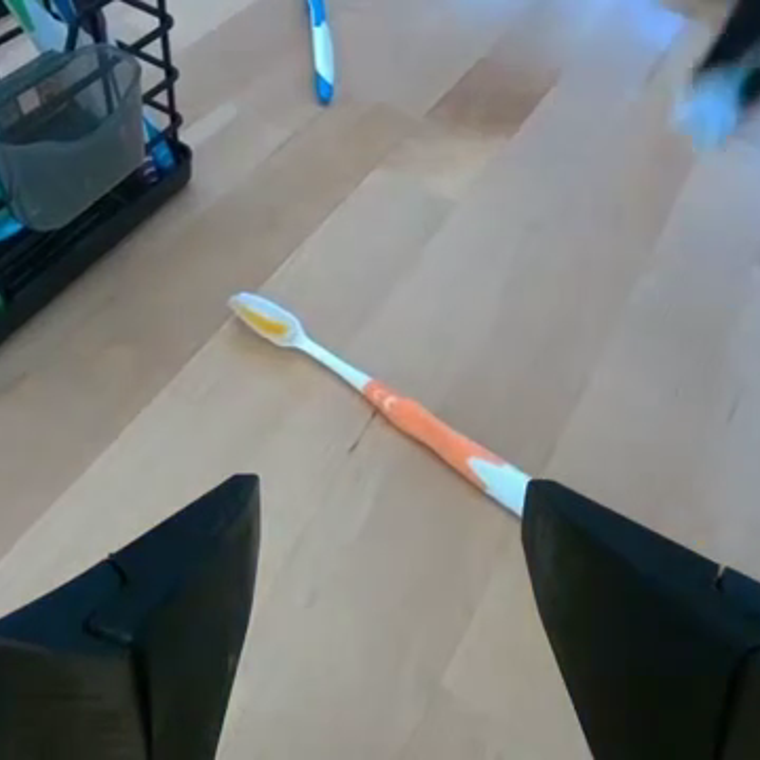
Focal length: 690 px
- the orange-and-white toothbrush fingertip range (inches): 6.2
